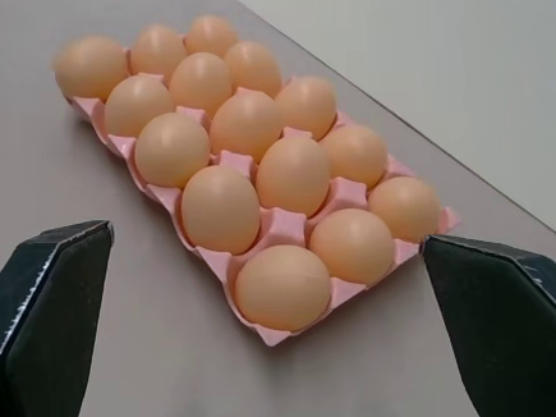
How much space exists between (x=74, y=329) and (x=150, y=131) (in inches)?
7.97

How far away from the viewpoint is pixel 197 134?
271 millimetres

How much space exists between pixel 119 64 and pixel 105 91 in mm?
22

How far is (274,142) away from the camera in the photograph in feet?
0.961

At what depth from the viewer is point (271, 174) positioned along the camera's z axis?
26.8 centimetres

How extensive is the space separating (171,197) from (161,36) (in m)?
0.141

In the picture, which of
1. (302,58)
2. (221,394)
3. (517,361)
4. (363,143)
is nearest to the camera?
(517,361)

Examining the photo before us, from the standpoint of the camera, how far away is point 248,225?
0.812ft

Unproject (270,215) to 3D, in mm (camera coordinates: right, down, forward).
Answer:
(-4, 4, 261)

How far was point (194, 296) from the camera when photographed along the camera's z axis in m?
0.257

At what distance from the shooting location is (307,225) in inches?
10.46

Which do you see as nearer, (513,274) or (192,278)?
(513,274)

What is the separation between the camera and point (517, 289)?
0.075 m

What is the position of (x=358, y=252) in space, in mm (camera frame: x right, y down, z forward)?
(38, 21, 243)

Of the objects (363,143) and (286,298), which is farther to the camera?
(363,143)

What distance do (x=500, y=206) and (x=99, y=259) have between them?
12.20 inches

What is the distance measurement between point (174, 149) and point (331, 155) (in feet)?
0.294

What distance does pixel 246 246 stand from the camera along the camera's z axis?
248 mm

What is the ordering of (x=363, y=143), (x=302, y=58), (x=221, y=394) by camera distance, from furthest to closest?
(x=302, y=58) → (x=363, y=143) → (x=221, y=394)

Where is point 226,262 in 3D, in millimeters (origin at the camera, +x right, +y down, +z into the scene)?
(-24, 26, 236)

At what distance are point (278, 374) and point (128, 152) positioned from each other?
142 millimetres

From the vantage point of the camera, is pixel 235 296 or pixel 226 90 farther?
pixel 226 90

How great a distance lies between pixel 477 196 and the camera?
0.348 m
